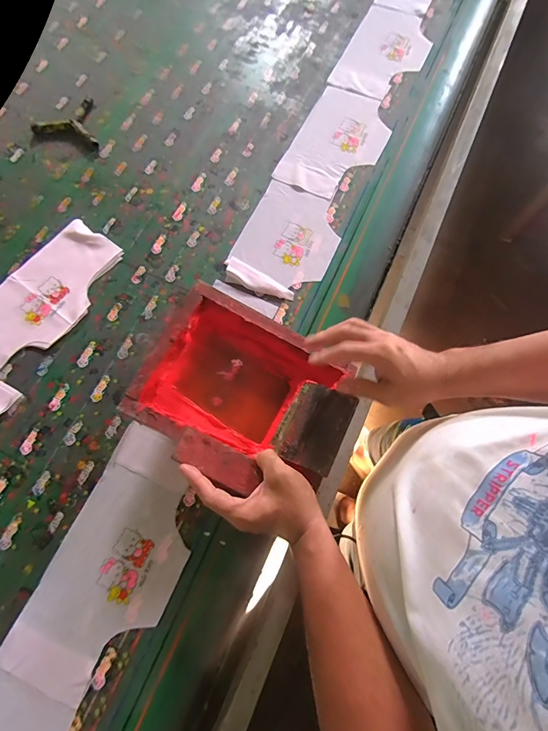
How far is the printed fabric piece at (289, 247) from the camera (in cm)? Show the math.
Edges: (309, 193), (259, 294)
Actual span ≈ 19.7 cm
Span in pixels = √((309 - 259)² + (294 - 193)²) = 113 px
Focal length ≈ 360 px
Distance from the camera = focal length × actual span / span in pixels = 360 × 19.7 / 113 = 62.8 cm
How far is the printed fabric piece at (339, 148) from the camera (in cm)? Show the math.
Edges: (368, 97), (308, 192)
Actual span ≈ 21.8 cm
Span in pixels = √((368 - 308)² + (192 - 97)²) = 112 px
Distance from the camera = focal length × actual span / span in pixels = 360 × 21.8 / 112 = 70.1 cm
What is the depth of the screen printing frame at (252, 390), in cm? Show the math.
Edges: (154, 345), (335, 459)
Actual span ≈ 29.4 cm
Span in pixels = √((335 - 154)² + (459 - 345)²) = 214 px
Distance from the camera = focal length × actual span / span in pixels = 360 × 29.4 / 214 = 49.5 cm
